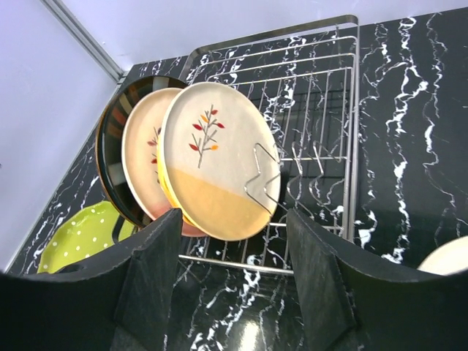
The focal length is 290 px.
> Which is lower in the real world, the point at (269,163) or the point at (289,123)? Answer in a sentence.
It's the point at (289,123).
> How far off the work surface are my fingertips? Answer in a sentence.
I'd estimate 10.4 in.
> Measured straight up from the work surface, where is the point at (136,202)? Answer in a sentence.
Its height is 6.0 in.
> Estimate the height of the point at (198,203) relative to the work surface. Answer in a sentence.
It's 5.1 in up.
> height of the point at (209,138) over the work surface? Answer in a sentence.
It's 5.8 in up.
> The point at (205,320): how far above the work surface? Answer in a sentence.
It's 0.0 in up.
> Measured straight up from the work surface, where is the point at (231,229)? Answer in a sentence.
Its height is 3.2 in.
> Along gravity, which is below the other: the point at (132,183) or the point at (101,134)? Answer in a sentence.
It's the point at (132,183).
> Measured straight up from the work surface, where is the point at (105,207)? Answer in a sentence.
It's 1.1 in up.
